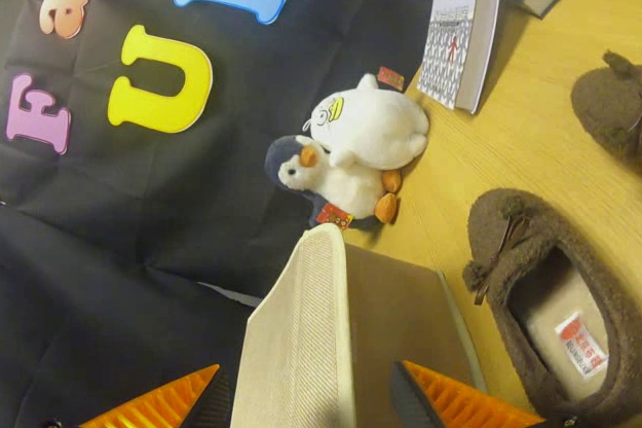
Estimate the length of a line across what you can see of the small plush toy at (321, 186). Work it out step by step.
Real span ≈ 22.9 cm
Edge pixels: (265, 165), (394, 213)
Apparent span = sqrt((394 - 265)^2 + (213 - 165)^2) = 138 px
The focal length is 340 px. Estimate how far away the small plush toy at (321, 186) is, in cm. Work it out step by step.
Depth = focal length * real span / apparent span = 340 * 22.9 / 138 = 56.4 cm
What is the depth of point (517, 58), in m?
0.304
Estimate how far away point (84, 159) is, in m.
0.891
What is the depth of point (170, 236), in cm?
104.9
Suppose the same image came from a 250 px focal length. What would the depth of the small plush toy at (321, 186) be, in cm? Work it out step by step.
Depth = focal length * real span / apparent span = 250 * 22.9 / 138 = 41.5 cm
